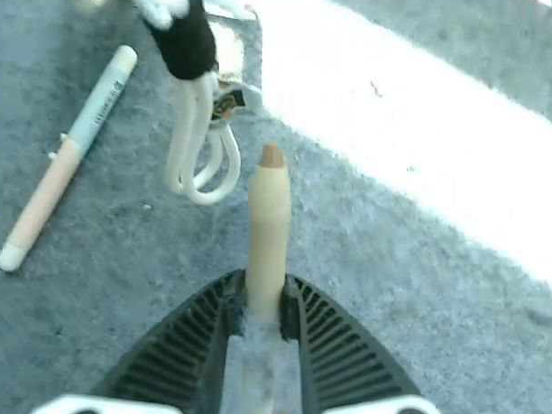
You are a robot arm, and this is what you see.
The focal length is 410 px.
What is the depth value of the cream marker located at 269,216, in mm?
The depth is 119 millimetres.

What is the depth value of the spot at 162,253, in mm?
The depth is 236 millimetres.

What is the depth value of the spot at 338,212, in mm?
The depth is 236 millimetres.

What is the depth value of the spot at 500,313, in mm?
The depth is 227 millimetres.

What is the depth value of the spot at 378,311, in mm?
The depth is 229 millimetres.

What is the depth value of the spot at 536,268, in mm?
The depth is 230 millimetres.

